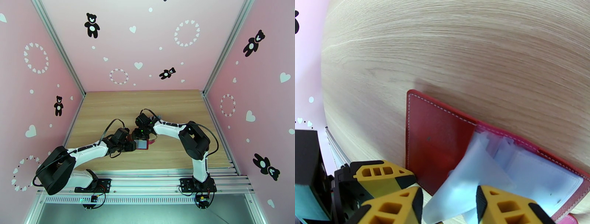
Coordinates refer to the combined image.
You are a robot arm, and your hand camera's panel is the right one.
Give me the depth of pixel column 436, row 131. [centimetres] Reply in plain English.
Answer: Pixel column 436, row 131 sits 11.4 cm from the camera.
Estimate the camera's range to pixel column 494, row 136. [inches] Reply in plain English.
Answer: Pixel column 494, row 136 has a depth from the camera of 3.5 in.
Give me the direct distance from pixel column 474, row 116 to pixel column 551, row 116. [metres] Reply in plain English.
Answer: The Euclidean distance from pixel column 474, row 116 to pixel column 551, row 116 measures 0.050 m.
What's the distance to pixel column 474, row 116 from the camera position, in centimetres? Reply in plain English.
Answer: Relative to the camera, pixel column 474, row 116 sits at a depth of 10.2 cm.
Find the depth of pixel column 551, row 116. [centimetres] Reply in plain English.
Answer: The camera sees pixel column 551, row 116 at a depth of 7.4 cm.
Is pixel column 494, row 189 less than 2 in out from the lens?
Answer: No.
